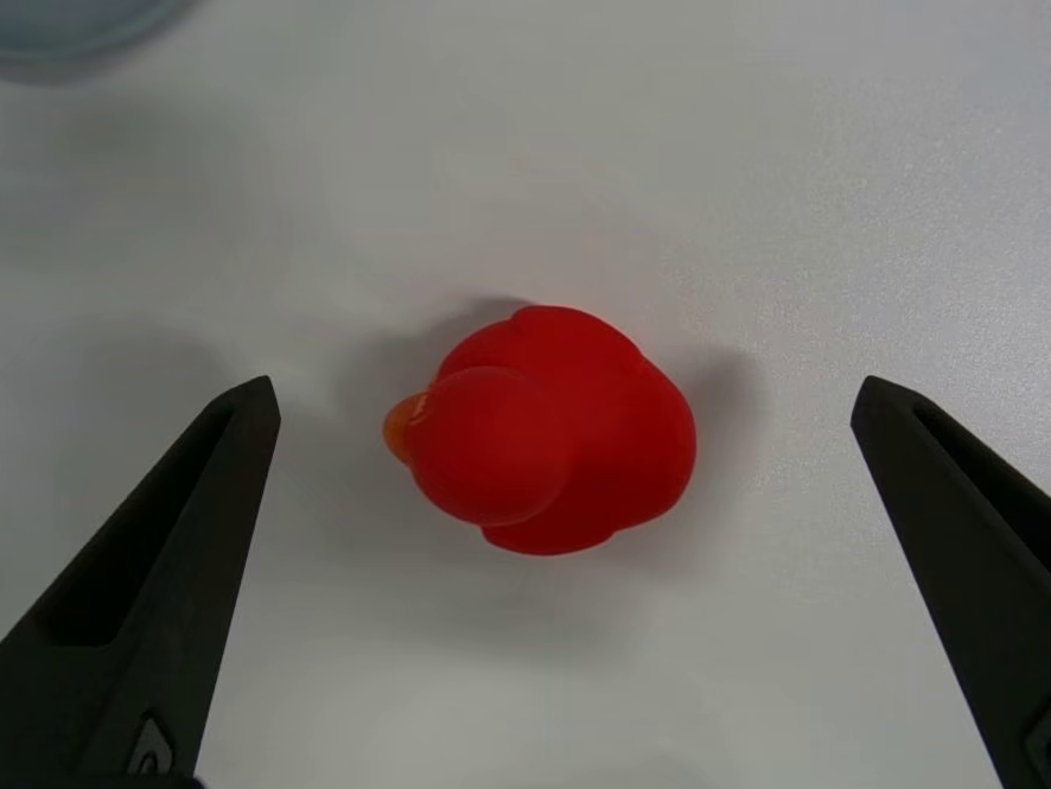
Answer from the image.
How wide should I open the fingers to get around the small glossy red duck at 553,433? Use millimeters.
Answer:
46 mm
Quick one: depth of the small glossy red duck at 553,433? Use millimeters.
Answer:
123 mm
